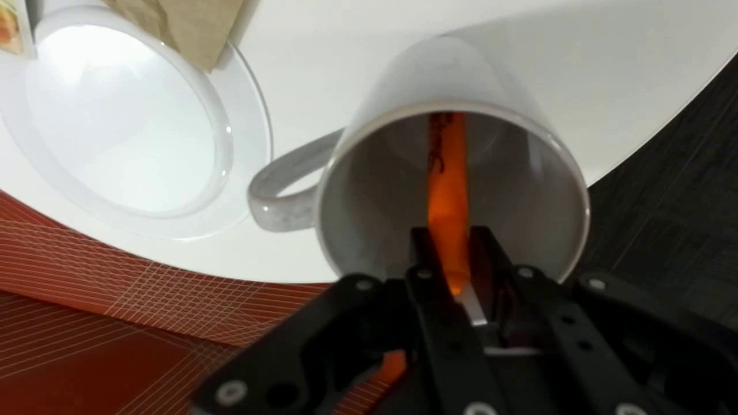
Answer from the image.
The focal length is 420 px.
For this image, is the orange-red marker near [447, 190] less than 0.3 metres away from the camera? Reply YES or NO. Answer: YES
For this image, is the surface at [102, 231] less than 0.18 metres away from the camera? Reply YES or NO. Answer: NO
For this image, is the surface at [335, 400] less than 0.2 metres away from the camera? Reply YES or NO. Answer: YES
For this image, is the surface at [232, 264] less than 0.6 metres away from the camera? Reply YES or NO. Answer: YES
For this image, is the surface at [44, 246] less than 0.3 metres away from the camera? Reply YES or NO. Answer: NO
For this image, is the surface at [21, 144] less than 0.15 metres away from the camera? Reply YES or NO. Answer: NO
